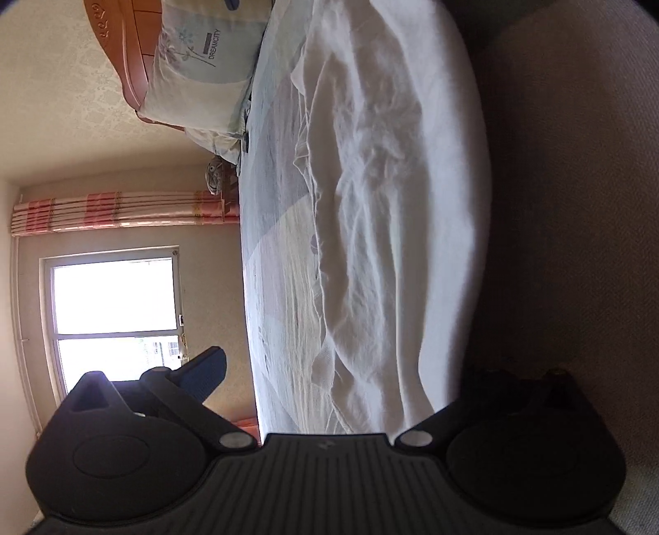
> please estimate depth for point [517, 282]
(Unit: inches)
Around 3.4 in
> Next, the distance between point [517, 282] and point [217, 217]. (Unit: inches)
Around 92.1 in
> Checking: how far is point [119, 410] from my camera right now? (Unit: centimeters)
Around 6.2 cm
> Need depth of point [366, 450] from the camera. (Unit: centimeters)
Around 5.8 cm
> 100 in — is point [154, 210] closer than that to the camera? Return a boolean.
True
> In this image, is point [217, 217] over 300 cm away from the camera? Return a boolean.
False
